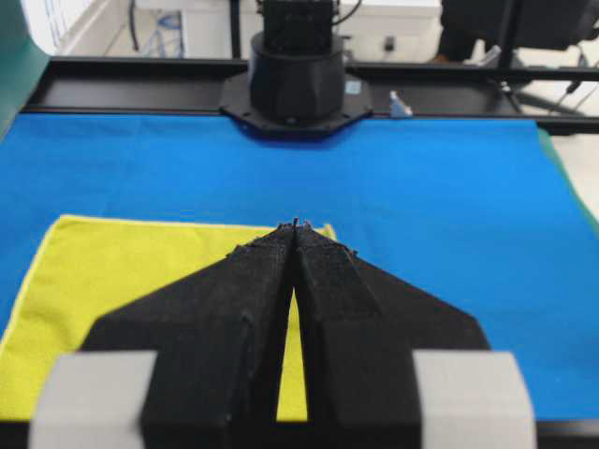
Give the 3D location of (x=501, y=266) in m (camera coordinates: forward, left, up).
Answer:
(0.559, -0.200, -0.043)

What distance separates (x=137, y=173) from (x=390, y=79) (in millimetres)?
421

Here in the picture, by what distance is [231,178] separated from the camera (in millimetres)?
670

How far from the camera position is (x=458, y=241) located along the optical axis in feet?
1.927

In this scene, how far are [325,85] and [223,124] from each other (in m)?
0.140

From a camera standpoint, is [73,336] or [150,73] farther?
[150,73]

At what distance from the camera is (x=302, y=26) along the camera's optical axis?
0.689 metres

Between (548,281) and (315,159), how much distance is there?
0.290m

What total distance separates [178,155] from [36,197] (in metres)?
0.164

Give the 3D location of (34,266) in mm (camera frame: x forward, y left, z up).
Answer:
(536, 230, -41)

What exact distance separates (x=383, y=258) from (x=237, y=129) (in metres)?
0.286

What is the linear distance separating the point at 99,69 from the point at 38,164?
9.79 inches

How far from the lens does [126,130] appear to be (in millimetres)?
750

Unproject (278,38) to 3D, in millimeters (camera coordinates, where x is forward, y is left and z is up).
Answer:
(700, 12, 214)

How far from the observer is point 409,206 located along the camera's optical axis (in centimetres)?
63.4

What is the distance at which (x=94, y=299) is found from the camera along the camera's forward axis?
1.660 ft

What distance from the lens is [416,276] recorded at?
0.548 m

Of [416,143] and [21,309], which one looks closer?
[21,309]

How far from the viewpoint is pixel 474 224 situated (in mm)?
609

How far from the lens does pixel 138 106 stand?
79.3 cm
